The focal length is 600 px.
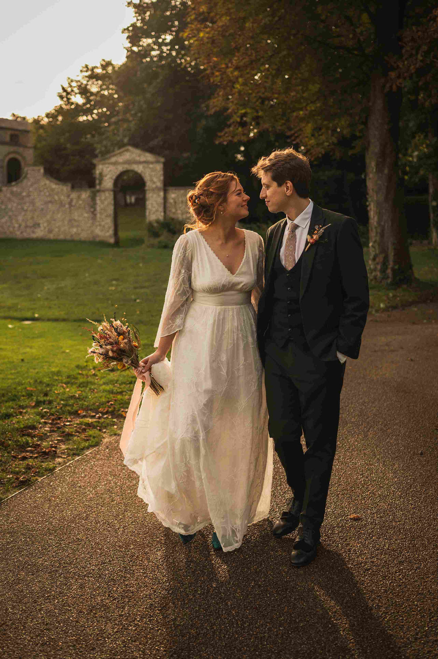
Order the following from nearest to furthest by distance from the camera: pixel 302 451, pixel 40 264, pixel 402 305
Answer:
1. pixel 302 451
2. pixel 402 305
3. pixel 40 264

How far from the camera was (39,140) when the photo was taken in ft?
174

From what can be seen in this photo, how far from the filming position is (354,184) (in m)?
32.0

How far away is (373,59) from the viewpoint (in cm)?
1424

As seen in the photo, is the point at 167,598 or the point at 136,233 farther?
the point at 136,233

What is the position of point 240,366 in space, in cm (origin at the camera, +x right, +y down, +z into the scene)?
(13, 23, 372)

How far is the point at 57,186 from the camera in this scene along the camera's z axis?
1359 inches

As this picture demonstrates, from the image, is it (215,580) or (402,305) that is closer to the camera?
(215,580)

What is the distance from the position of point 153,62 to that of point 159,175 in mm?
9413

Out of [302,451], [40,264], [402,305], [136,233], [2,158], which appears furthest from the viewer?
[2,158]

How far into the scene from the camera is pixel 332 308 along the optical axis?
11.5 feet

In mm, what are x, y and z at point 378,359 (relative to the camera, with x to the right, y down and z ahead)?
(2237, 419, 8461)

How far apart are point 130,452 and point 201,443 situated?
534 millimetres

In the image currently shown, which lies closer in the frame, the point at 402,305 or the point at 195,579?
the point at 195,579

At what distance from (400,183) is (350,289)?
41.3ft

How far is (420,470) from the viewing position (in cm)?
475

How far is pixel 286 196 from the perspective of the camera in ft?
11.7

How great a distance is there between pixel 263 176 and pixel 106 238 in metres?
29.7

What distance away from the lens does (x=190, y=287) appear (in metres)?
3.84

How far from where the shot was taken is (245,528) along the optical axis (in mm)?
3613

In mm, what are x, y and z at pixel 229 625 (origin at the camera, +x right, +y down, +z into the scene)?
(50, 1435, 2926)

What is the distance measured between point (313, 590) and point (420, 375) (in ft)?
16.0

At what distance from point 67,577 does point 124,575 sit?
1.02 feet
